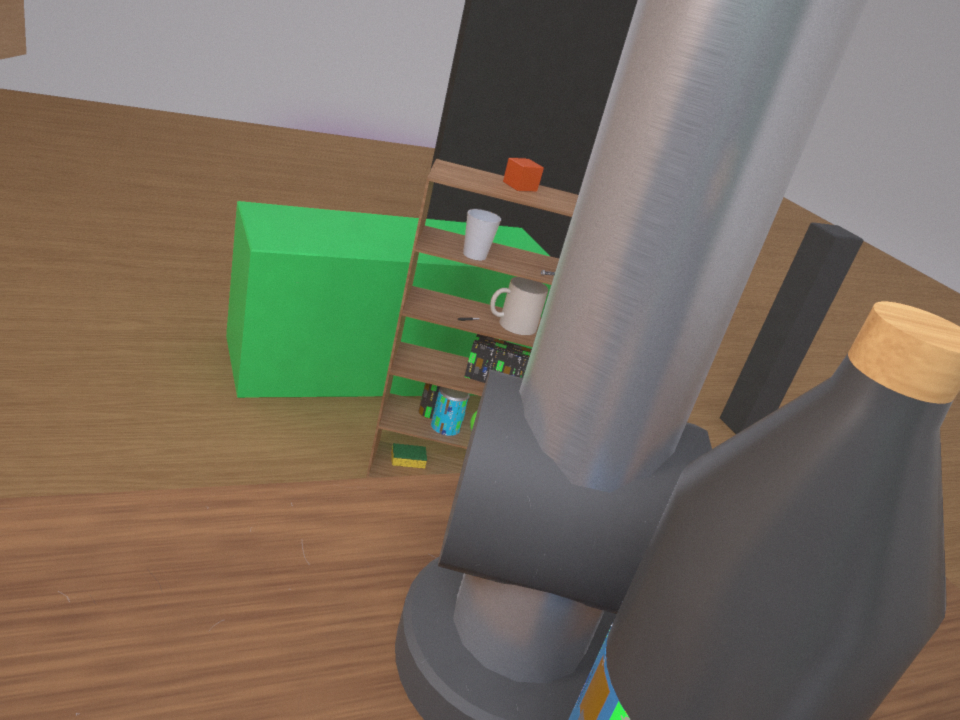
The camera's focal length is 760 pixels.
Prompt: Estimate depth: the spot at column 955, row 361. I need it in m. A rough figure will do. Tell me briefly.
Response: Depth: 0.2 m.

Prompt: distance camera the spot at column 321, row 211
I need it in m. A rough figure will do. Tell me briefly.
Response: Depth: 2.2 m.

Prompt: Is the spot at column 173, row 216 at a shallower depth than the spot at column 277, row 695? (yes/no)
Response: no

